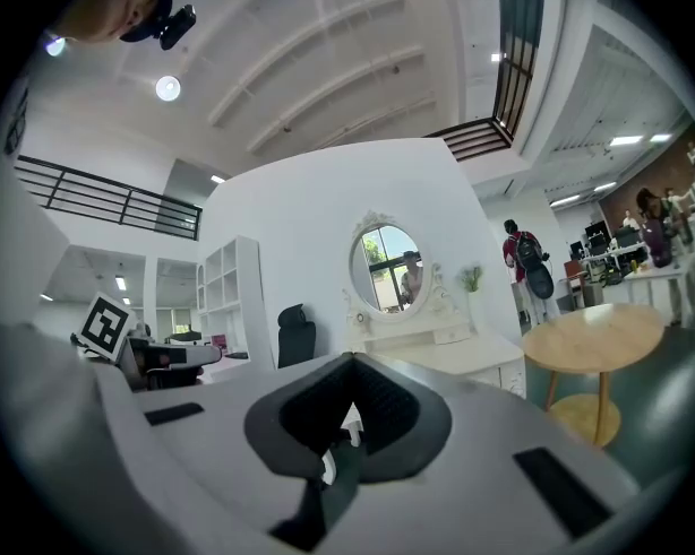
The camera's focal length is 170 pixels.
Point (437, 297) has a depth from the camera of 35 in.
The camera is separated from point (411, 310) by 37 in.
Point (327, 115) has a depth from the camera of 148 in.
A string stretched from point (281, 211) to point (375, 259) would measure 43 in.
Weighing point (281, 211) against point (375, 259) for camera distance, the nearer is point (375, 259).
